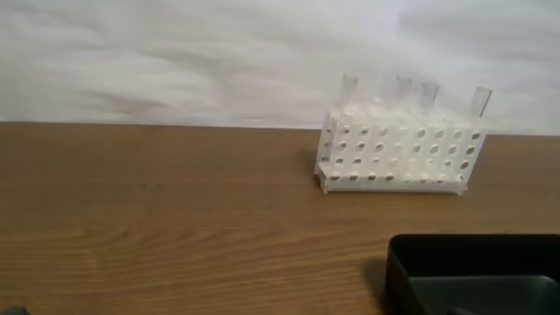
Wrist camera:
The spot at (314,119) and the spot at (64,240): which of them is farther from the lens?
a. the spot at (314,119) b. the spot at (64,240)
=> a. the spot at (314,119)
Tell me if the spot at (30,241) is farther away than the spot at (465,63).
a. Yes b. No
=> b. No
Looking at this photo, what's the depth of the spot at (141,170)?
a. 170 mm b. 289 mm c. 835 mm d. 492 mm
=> d. 492 mm
